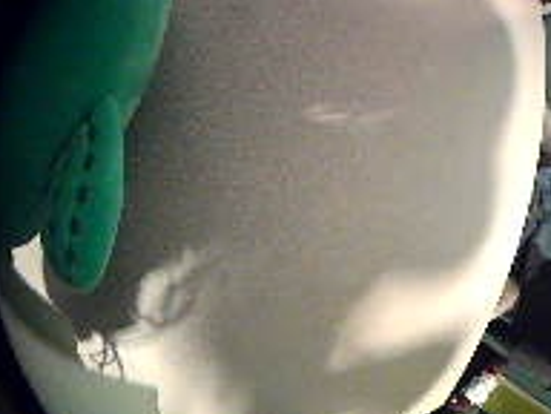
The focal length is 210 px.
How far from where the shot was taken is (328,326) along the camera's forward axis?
0.12m

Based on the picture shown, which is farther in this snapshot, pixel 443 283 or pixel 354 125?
pixel 443 283

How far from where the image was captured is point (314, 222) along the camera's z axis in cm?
10.2

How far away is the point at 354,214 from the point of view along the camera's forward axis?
10.3 centimetres

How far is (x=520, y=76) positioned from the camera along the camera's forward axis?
0.08 m

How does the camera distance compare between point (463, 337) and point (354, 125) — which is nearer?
point (354, 125)

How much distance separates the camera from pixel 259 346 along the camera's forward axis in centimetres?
11.7

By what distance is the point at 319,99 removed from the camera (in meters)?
0.09

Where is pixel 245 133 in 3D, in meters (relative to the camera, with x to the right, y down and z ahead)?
(-0.014, -0.029, 0.091)

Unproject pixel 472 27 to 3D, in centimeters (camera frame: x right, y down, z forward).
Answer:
(11.9, -13.2, 7.6)

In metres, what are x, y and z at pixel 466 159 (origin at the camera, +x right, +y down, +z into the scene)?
(0.121, -0.033, 0.101)

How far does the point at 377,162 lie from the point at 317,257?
0.06 m

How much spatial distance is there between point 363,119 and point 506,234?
19.0 centimetres

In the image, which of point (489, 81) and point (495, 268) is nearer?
point (489, 81)

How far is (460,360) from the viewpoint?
16.4cm

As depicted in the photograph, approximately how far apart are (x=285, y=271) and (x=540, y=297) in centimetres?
109.6

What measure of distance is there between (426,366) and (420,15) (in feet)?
0.98

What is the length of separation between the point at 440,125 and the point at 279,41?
99 mm

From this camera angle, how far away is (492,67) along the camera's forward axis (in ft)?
0.27

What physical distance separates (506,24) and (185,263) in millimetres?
294

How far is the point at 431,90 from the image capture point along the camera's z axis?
8.9cm
